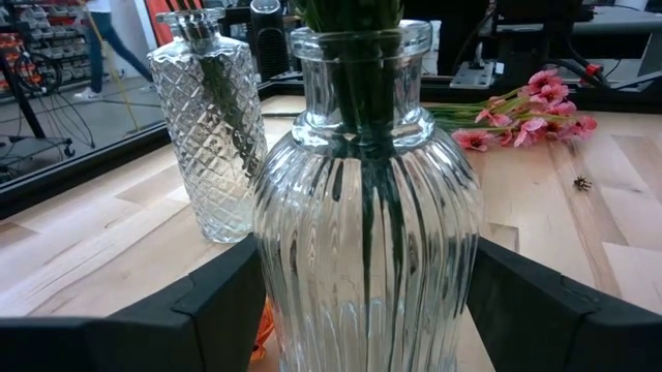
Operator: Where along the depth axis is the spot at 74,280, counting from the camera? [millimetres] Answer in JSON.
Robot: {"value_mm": 191}
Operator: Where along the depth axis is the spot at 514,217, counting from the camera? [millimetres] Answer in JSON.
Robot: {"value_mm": 221}
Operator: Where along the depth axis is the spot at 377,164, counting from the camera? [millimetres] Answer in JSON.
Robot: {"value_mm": 73}
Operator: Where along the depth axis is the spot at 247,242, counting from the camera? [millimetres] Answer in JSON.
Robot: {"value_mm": 97}
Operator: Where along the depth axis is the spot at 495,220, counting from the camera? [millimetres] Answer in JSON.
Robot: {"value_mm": 218}
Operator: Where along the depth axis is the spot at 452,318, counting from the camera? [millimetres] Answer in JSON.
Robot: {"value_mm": 91}
